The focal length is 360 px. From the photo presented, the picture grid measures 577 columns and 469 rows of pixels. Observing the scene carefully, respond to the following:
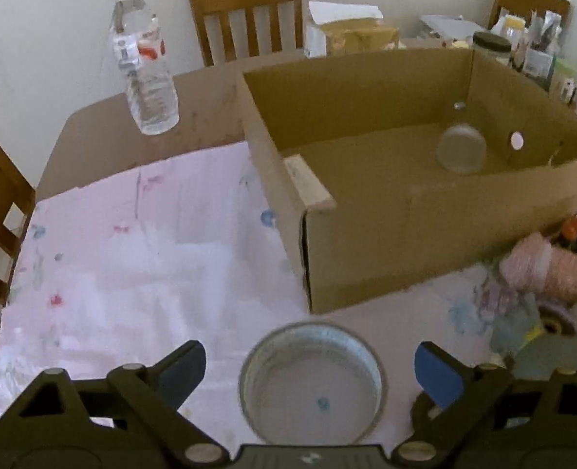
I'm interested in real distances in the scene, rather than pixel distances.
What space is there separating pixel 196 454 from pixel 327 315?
210mm

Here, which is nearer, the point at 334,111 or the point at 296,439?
the point at 296,439

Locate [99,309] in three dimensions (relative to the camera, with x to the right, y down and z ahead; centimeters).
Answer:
(-16.3, 6.1, 27.7)

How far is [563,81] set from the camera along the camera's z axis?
0.452 m

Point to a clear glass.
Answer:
[462,148]

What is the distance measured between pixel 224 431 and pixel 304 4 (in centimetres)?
133.4

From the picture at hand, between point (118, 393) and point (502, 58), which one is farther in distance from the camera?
point (502, 58)

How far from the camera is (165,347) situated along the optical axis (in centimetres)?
25.0

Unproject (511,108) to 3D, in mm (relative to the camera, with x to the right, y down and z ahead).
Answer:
(247, -147, 335)

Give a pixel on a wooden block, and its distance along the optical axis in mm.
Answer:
(310, 181), 300 mm

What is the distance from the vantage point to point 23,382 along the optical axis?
231mm

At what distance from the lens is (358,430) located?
7.98 inches

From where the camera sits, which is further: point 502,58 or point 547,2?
point 547,2

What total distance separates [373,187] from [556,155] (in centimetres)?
20.1

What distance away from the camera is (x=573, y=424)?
0.161 ft

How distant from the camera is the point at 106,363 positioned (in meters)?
0.244

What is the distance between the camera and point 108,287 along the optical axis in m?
0.291

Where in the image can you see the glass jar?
(312,390)

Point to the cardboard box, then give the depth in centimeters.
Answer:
[412, 234], 21.2 centimeters

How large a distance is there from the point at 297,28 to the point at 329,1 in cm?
18.2

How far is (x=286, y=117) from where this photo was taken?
1.210 ft
